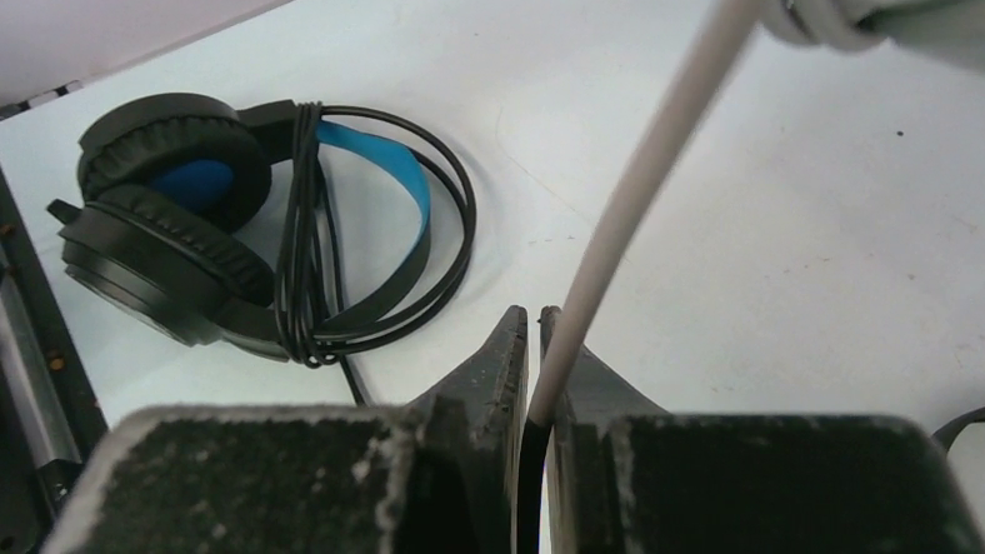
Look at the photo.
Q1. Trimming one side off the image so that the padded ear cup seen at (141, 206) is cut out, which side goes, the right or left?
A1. Left.

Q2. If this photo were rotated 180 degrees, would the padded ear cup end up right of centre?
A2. Yes.

